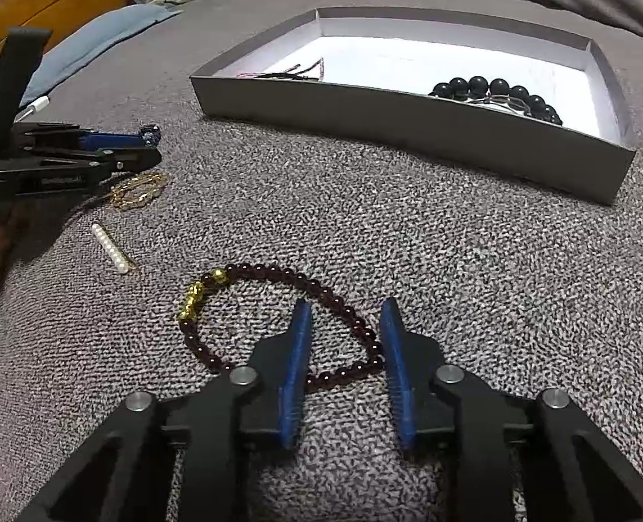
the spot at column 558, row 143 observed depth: 4.9 inches
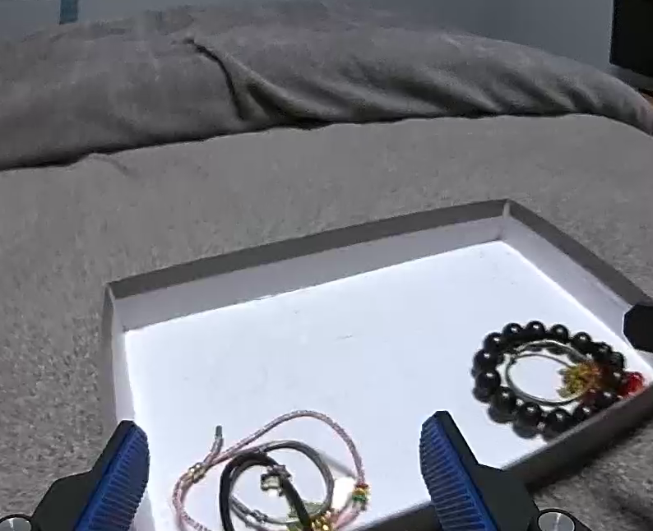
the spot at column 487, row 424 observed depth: 9.0 inches
